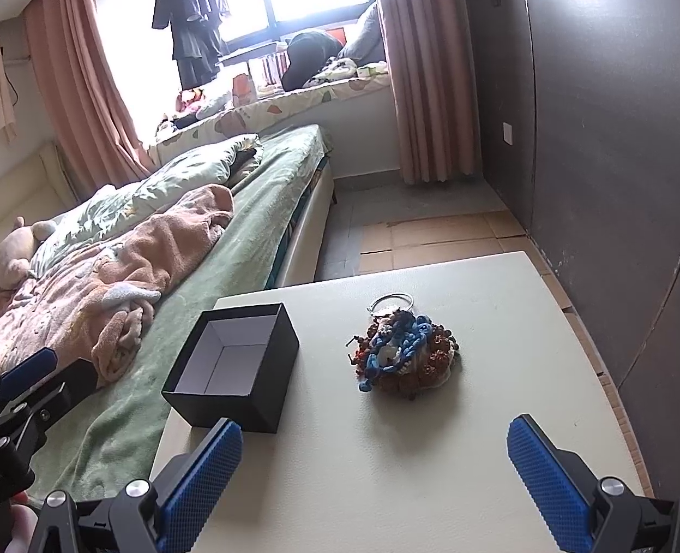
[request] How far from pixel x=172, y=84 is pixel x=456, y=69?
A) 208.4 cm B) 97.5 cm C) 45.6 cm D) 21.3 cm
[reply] A
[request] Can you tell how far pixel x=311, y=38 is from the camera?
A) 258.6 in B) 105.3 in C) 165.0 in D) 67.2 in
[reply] D
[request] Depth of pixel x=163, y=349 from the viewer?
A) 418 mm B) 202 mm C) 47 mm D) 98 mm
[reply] A
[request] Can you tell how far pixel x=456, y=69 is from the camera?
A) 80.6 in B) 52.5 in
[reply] B
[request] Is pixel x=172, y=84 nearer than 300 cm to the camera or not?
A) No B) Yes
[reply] B
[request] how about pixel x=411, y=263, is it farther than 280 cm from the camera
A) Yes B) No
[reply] B
